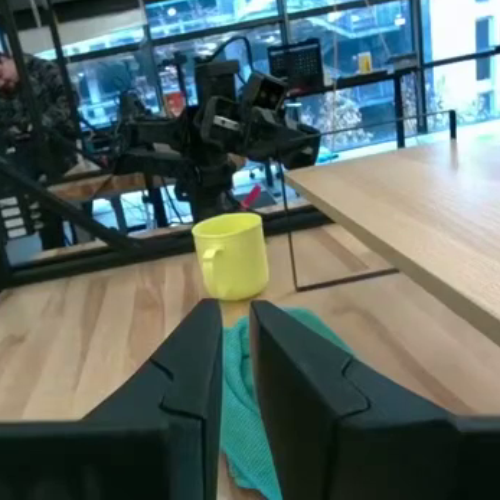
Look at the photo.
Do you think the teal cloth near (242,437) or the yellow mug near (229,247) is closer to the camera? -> Going with the teal cloth.
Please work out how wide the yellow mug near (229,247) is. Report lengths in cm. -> I'd say 8 centimetres.
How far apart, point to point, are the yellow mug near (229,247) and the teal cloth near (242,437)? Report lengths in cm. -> It comes to 26 centimetres.
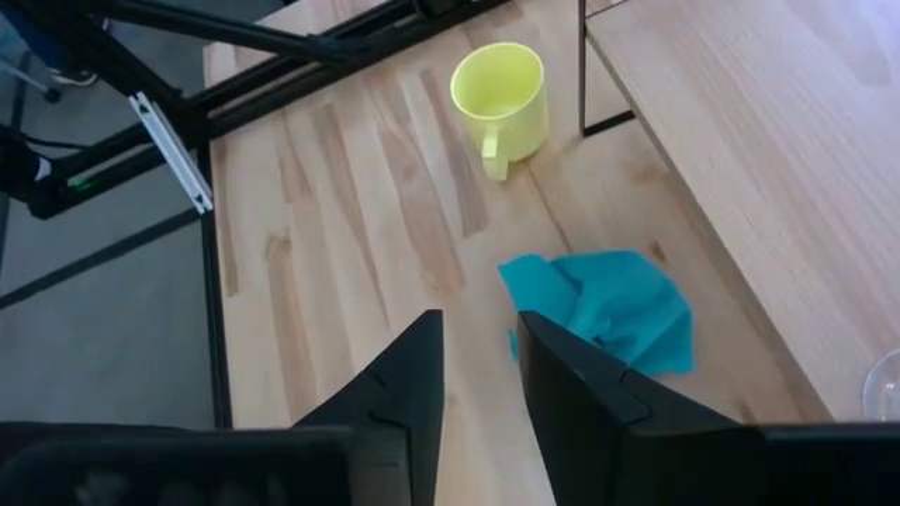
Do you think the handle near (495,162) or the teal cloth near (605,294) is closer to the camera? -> Going with the teal cloth.
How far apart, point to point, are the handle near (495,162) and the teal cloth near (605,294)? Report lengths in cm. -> It comes to 16 centimetres.
